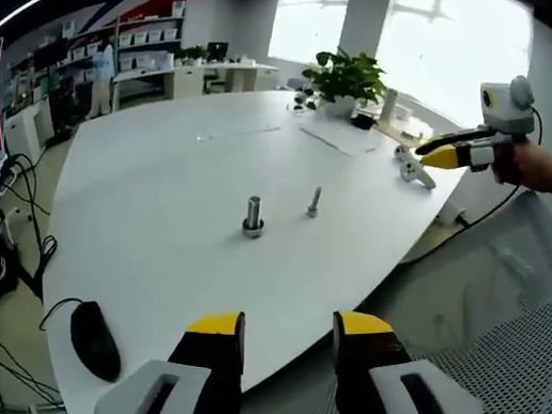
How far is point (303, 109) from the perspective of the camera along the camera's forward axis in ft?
3.001

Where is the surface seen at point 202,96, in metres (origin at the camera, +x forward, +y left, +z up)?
(1.045, 0.388, 0.578)

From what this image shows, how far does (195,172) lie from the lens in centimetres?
49.0

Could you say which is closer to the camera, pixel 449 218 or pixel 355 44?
pixel 449 218

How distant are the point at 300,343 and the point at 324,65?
1097 millimetres

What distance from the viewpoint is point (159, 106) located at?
890 millimetres

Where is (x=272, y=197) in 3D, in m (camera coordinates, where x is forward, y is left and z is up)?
(0.453, 0.007, 0.019)

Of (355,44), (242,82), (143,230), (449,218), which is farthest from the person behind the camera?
(242,82)

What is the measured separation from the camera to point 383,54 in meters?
2.155

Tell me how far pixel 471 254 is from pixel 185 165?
0.596 metres

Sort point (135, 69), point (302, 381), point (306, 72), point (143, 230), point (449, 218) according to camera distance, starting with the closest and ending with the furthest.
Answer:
point (302, 381) < point (143, 230) < point (306, 72) < point (449, 218) < point (135, 69)

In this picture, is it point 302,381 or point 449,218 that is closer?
point 302,381

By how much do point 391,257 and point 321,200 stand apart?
18.4 cm

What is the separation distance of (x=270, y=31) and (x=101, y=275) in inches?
192.07

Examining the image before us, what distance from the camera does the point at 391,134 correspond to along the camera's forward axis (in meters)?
0.995

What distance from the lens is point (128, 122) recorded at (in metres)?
0.721

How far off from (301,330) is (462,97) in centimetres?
282.4

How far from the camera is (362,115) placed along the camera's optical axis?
0.970 metres

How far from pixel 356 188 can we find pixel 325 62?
2.439 feet

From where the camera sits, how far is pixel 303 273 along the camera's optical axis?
32.3 cm

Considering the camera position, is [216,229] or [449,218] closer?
[216,229]

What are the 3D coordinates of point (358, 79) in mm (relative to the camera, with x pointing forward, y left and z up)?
(860, -368, 580)

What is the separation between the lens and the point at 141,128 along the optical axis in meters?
0.673
